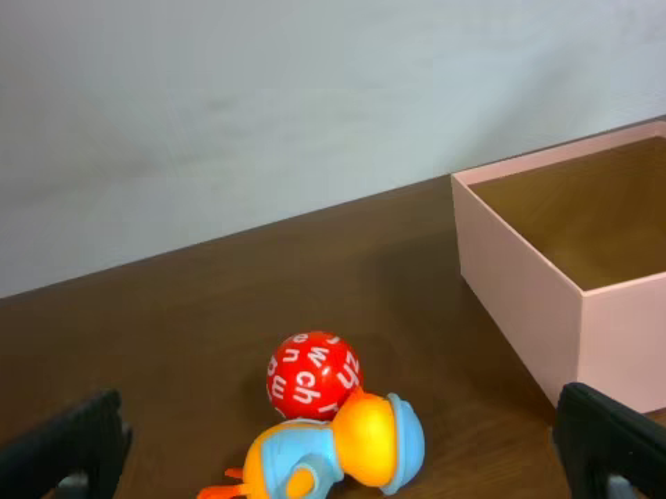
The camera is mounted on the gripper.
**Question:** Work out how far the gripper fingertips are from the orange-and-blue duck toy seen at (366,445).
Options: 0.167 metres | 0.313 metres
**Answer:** 0.167 metres

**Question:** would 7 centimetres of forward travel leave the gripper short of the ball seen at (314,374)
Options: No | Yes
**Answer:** Yes

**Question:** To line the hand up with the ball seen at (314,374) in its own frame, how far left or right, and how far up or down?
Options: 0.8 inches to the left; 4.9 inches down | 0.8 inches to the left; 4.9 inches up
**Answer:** 0.8 inches to the left; 4.9 inches down

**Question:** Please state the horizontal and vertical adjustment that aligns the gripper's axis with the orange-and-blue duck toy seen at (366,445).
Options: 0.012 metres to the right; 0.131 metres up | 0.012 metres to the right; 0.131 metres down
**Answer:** 0.012 metres to the right; 0.131 metres down

